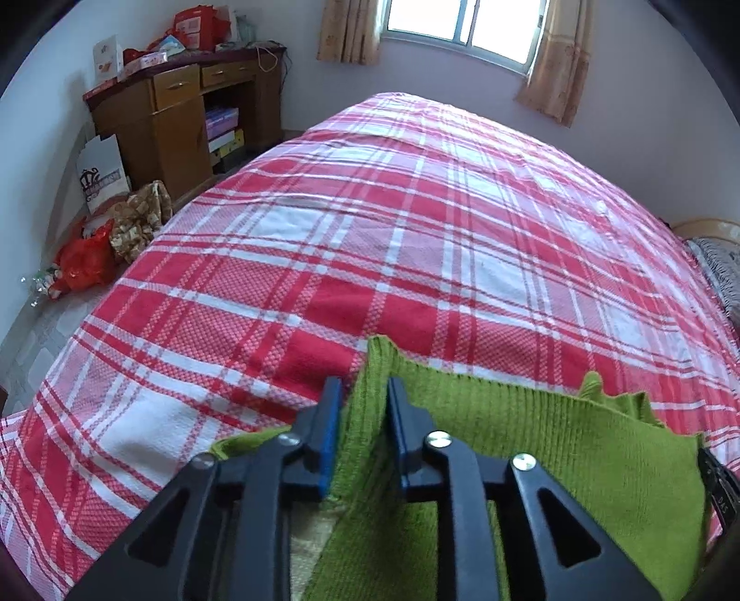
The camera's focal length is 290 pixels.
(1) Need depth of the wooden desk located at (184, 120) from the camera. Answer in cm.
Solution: Around 85.1 cm
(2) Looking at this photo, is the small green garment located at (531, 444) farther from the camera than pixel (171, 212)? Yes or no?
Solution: No
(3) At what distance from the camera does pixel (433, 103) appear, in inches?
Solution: Around 29.3 in
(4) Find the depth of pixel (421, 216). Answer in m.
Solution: Around 0.220 m
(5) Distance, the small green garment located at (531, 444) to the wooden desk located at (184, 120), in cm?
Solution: Around 147.0 cm
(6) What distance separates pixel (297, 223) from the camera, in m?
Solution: Around 0.197 m
